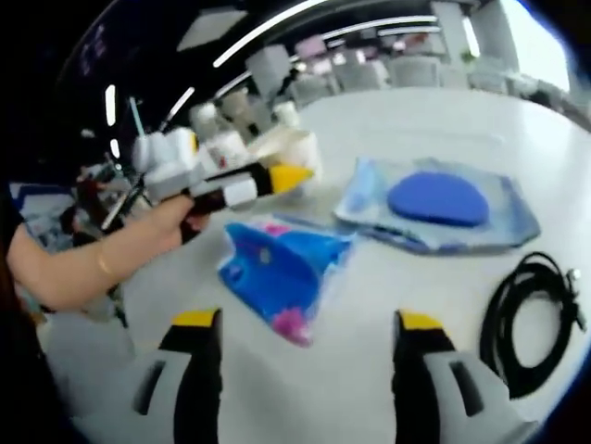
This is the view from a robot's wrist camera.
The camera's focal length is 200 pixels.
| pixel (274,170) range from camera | 8 in. |
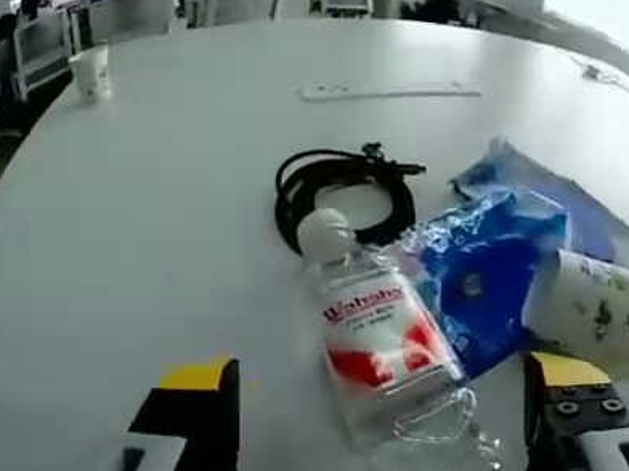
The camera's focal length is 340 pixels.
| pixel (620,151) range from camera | 15 in. |
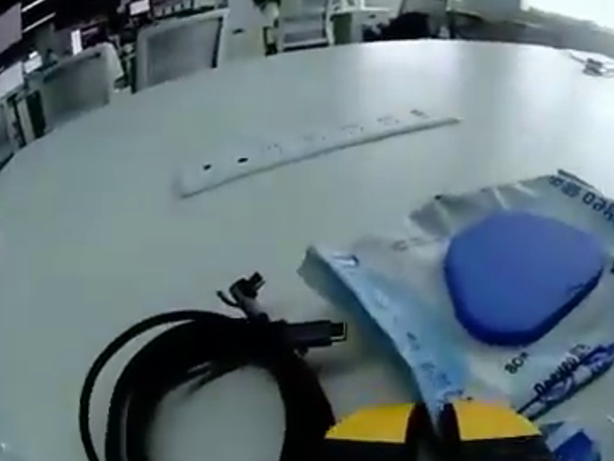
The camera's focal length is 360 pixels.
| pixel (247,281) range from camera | 7 in. |
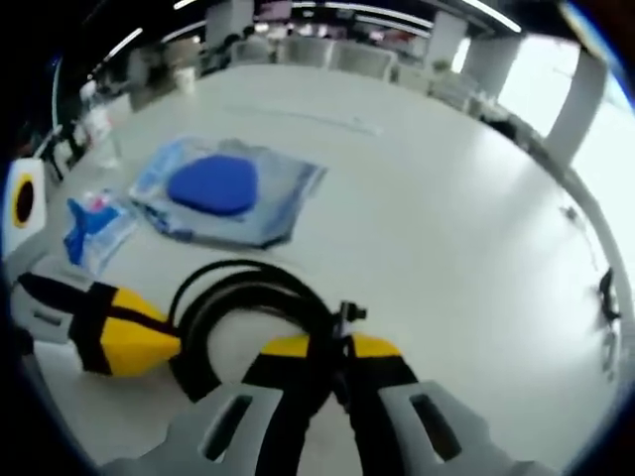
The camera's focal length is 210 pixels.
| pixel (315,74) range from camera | 22 in. |
